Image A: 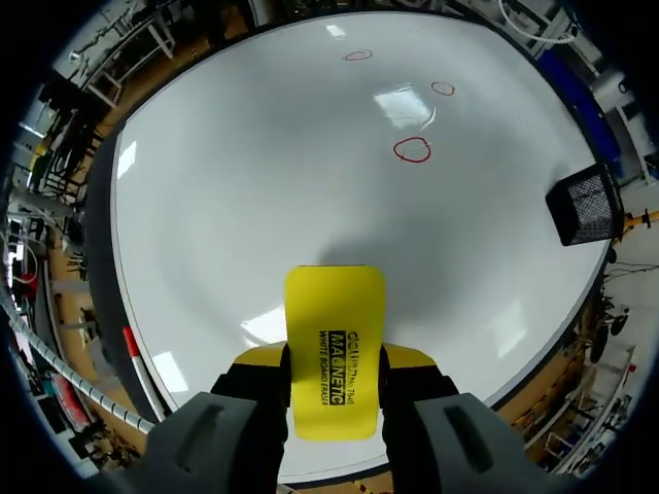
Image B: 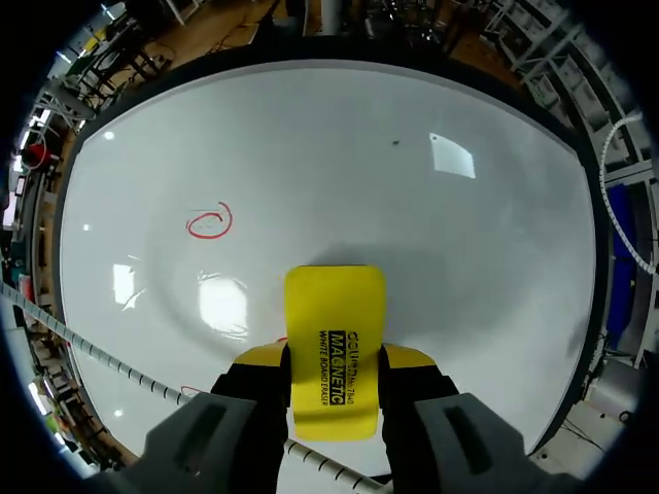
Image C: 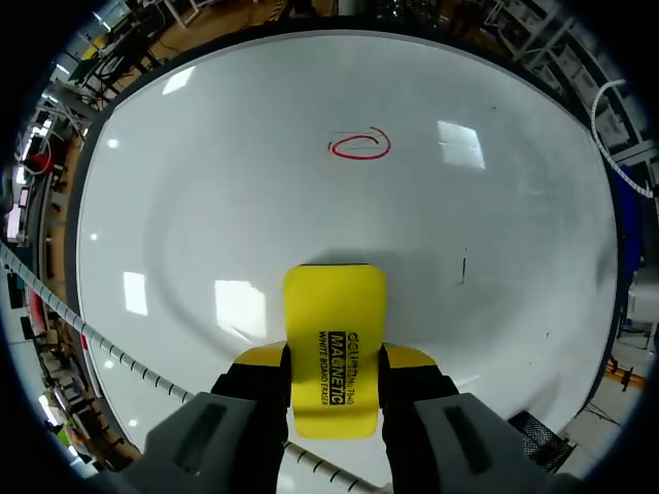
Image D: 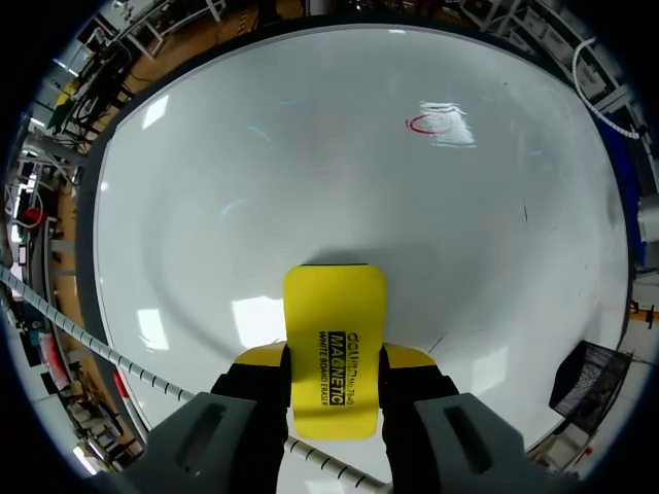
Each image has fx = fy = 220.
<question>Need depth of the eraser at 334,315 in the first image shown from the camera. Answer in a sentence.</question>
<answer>The depth is 9.1cm.</answer>
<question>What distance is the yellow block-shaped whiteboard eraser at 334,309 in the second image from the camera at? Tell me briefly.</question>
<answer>About 9.1cm from the camera.</answer>
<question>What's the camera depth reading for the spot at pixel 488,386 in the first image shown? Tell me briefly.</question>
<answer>Around 14.5cm.</answer>
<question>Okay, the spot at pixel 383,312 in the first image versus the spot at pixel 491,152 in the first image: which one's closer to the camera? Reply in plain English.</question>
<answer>Should be the spot at pixel 383,312 in the first image.</answer>
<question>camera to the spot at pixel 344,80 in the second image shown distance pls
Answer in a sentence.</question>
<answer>Its depth is about 14.2cm.</answer>
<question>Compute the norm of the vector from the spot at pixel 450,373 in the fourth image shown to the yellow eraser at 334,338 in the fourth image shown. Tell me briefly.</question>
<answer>Somewhere around 9.9cm.</answer>
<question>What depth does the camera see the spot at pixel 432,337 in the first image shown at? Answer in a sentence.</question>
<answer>It's roughly 15.3cm from the lens.</answer>
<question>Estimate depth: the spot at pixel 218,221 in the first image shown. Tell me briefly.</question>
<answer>About 16.7cm.</answer>
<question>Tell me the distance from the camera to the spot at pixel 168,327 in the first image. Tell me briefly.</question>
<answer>Roughly 15.8cm.</answer>
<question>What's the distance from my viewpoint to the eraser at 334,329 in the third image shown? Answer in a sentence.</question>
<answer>The camera is 9.3cm from the eraser at 334,329 in the third image shown.</answer>
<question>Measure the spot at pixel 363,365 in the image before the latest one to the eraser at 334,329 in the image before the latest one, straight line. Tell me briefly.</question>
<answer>Around 2.3cm, point to point.</answer>
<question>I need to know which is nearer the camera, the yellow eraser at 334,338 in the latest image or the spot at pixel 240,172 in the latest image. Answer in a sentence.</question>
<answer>That would be the yellow eraser at 334,338 in the latest image.</answer>
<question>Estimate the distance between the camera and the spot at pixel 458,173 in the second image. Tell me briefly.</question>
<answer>Approximately 14.1cm.</answer>
